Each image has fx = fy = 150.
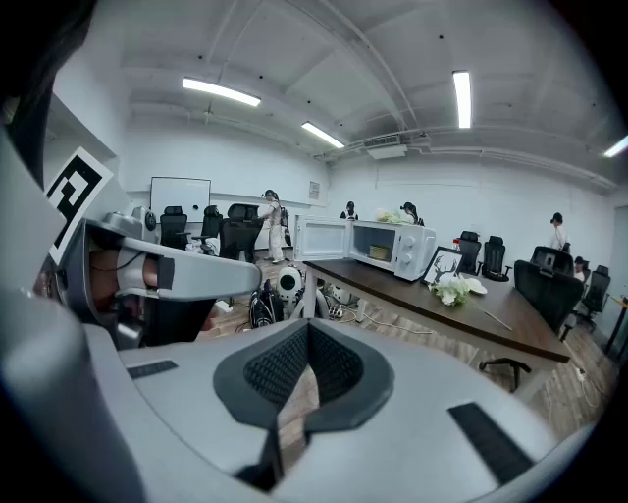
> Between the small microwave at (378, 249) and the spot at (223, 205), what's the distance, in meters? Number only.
3.30
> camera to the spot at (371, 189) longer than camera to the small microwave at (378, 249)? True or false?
true
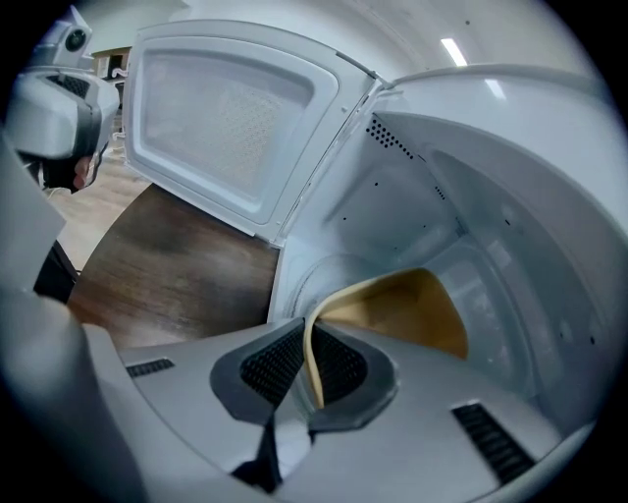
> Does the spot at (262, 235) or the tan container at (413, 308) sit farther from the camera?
spot at (262, 235)
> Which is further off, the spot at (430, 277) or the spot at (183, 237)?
spot at (183, 237)
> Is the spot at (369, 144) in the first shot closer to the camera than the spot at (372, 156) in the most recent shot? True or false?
false
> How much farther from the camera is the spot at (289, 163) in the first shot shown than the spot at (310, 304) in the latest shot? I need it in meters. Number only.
3.65
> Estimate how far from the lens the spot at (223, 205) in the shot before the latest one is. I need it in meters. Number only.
2.92
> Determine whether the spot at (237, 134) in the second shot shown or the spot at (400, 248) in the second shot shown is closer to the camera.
spot at (237, 134) in the second shot shown
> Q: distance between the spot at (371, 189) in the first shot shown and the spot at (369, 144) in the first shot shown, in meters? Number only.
1.30
